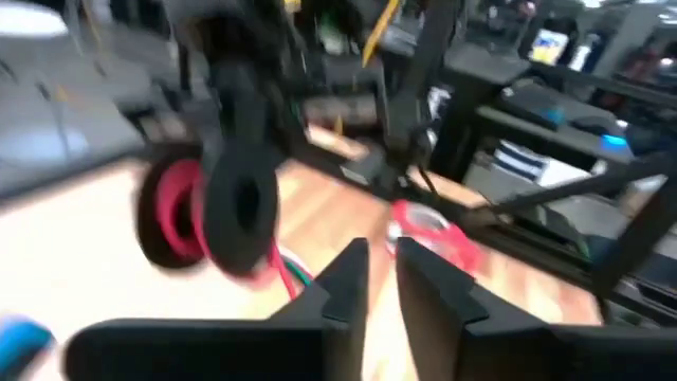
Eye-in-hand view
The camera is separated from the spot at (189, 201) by 15 centimeters.
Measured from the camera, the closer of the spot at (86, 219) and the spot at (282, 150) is the spot at (282, 150).
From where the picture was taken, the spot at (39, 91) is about 246 centimeters away.
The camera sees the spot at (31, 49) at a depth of 301 centimeters.
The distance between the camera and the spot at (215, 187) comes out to 14 centimeters.
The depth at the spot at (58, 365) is 28 centimeters.
